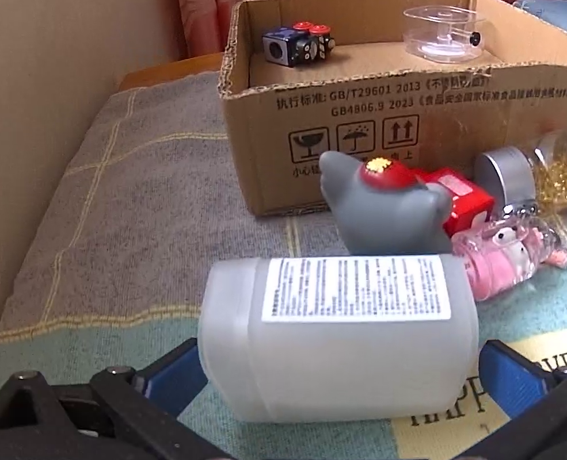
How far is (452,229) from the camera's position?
190 mm

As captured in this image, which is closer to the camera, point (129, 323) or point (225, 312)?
point (225, 312)

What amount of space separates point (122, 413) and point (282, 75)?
12.92 inches

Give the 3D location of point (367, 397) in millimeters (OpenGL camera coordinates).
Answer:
(25, -53, -126)

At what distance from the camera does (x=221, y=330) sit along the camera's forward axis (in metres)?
0.123

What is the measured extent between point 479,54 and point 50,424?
16.91 inches

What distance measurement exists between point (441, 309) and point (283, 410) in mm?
63

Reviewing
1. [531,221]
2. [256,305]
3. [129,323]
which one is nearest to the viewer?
[256,305]

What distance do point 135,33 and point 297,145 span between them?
1.494 ft

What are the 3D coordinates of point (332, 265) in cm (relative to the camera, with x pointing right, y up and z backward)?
(1.5, -1.1, -13.1)

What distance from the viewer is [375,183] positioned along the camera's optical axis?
15.1 centimetres

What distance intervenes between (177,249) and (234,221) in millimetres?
36

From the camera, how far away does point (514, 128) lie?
0.706ft

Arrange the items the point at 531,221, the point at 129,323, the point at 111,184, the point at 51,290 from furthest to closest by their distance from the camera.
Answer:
1. the point at 111,184
2. the point at 51,290
3. the point at 129,323
4. the point at 531,221

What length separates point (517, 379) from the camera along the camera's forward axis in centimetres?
10.0

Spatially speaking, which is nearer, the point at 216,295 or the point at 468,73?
the point at 216,295

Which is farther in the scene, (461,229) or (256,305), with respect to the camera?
(461,229)

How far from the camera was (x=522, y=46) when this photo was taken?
31.2cm

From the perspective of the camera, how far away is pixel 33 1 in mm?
286

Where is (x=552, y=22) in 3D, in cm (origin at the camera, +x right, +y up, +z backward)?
(67.8, 55.8, -86.0)

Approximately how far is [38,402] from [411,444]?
128mm

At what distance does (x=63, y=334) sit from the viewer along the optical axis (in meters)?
0.203

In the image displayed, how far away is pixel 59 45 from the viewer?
0.339 m
